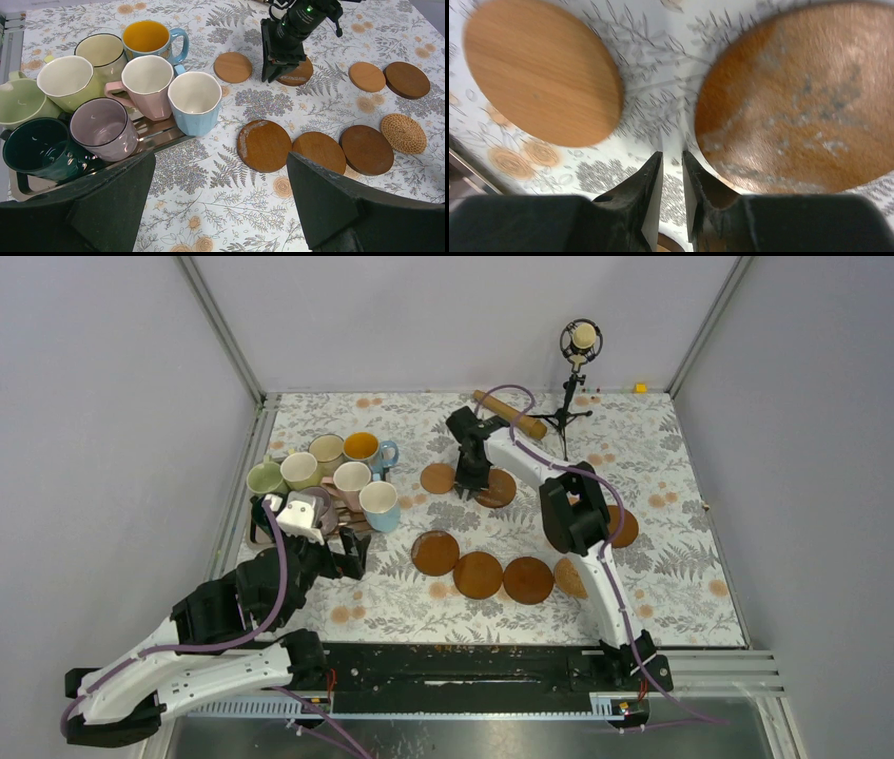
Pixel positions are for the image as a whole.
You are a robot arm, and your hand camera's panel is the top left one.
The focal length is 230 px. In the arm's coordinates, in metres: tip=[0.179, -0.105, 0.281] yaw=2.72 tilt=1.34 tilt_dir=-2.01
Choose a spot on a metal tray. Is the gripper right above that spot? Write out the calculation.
Metal tray: pixel (157, 139)
Going straight down, the gripper lands at: (209, 209)
Error right in the image: about -0.104 m
Error up in the image: about 0.127 m
Image right, in the arm's axes = (cos(yaw), sin(yaw)) = (cos(2.72), sin(2.72)) = (-0.912, 0.409)
Image up, in the arm's axes = (-sin(yaw), cos(yaw)) = (-0.409, -0.912)
Move = error right * image right + error up * image up = -0.104 * (-0.912, 0.409) + 0.127 * (-0.409, -0.912) = (0.043, -0.158) m
Target = tip + move = (0.179, -0.105) + (0.043, -0.158) = (0.222, -0.263) m
Length of the move = sqrt(0.043^2 + (-0.158)^2) = 0.164 m
Lined up (within 0.02 m)? 0.164 >= 0.02, so no
